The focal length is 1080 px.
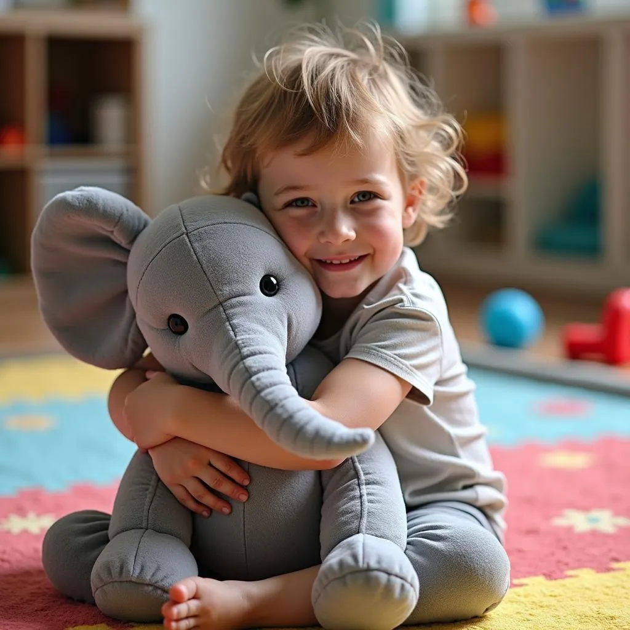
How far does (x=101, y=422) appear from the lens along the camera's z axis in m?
1.66

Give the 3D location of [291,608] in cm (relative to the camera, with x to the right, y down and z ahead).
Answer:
(-2, 24, 88)

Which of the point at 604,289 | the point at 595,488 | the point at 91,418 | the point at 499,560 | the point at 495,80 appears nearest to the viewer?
the point at 499,560

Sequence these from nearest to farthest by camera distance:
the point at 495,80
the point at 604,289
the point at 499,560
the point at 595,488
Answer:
the point at 499,560, the point at 595,488, the point at 604,289, the point at 495,80

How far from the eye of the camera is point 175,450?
0.93 metres

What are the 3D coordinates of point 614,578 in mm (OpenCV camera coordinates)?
(283, 248, 1021)

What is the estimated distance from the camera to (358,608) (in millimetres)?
819

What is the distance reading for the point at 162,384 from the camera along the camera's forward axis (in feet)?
3.08

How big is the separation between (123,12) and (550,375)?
1943mm

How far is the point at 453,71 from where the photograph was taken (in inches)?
131

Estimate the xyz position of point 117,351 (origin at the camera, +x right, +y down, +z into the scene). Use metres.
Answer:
(-0.19, 0.04, 1.04)

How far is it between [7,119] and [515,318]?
171 centimetres

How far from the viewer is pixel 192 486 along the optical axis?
36.2 inches

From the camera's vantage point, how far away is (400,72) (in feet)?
3.72

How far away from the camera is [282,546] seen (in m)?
0.91

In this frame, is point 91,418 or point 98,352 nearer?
point 98,352

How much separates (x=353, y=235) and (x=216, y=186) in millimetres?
243

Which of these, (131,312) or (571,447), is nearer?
(131,312)

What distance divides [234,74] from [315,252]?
9.44 feet

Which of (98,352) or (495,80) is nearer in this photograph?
(98,352)

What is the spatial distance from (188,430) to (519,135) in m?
2.33

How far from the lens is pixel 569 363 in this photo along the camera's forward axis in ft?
6.73

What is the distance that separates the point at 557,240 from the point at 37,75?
1.53 meters
